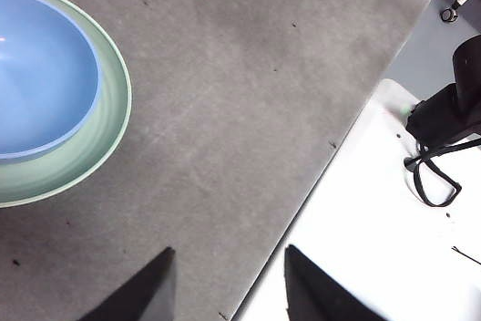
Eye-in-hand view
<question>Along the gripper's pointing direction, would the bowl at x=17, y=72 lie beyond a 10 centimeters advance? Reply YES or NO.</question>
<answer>YES</answer>
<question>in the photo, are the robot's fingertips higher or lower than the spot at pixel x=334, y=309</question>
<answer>higher</answer>
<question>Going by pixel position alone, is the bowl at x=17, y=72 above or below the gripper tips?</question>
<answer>above</answer>
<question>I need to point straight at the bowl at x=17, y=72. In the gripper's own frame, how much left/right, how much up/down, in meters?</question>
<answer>left: 0.163 meters and up: 0.022 meters</answer>
